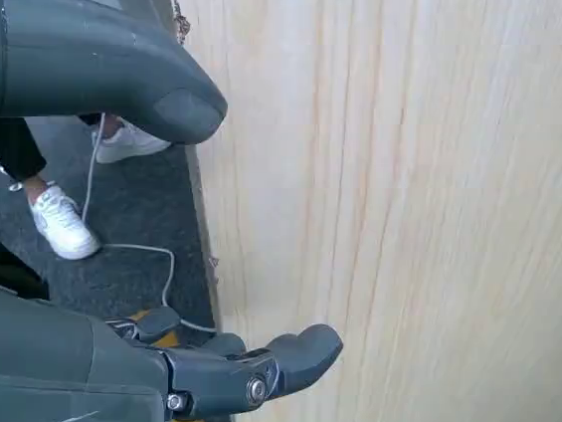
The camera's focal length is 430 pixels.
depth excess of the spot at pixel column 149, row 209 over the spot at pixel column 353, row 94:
85.9 cm
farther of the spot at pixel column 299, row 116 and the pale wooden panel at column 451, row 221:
the pale wooden panel at column 451, row 221
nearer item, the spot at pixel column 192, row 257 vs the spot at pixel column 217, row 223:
the spot at pixel column 217, row 223
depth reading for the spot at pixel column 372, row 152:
17.3 cm
